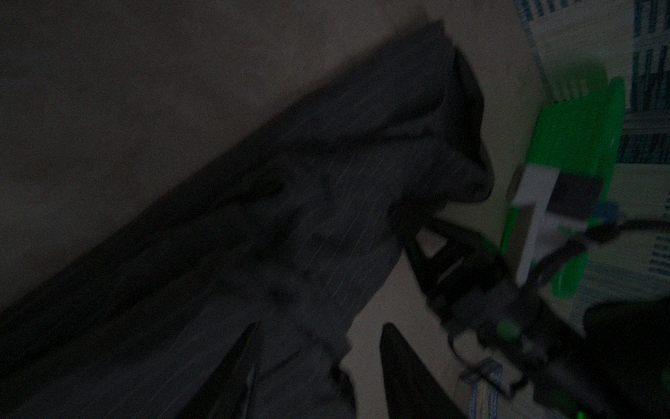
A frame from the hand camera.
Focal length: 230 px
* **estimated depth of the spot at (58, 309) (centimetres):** 11.4
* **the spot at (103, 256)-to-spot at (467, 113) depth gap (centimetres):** 14.5
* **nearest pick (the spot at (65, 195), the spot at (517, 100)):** spot at (65, 195)
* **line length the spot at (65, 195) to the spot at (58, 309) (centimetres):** 5.2
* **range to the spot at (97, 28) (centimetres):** 11.1
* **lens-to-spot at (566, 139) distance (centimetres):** 42.3
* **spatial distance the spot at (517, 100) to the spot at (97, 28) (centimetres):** 54.9
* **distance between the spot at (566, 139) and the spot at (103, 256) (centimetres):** 64.8
